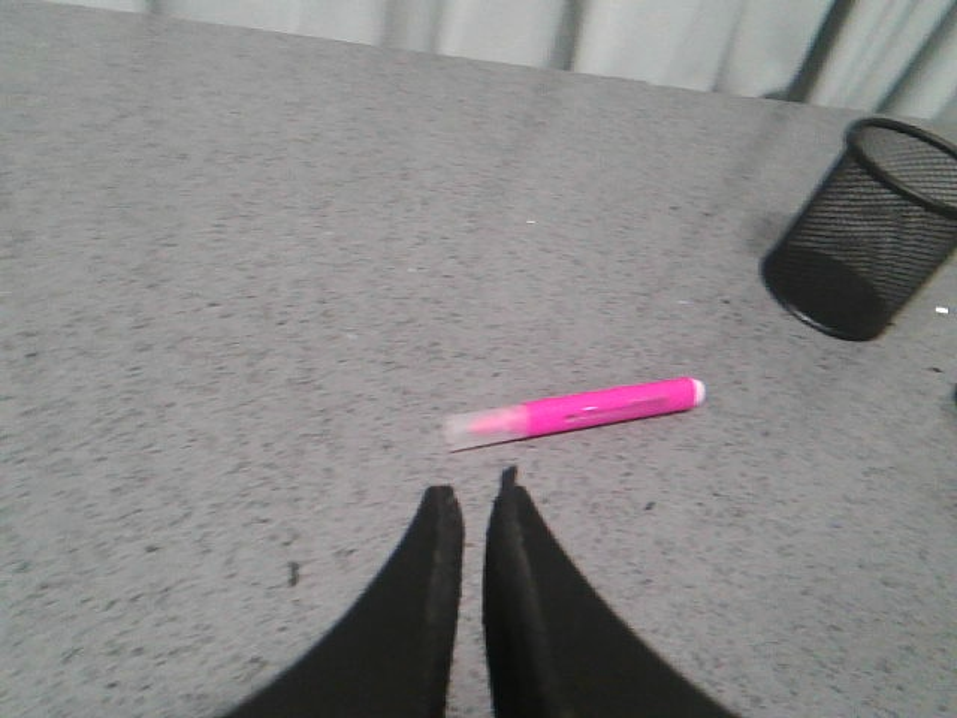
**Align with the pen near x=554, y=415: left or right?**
right

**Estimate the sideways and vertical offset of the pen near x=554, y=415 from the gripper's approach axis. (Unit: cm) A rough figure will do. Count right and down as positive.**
(4, 8)

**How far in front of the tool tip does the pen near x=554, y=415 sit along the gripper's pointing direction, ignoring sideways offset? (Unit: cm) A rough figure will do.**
19

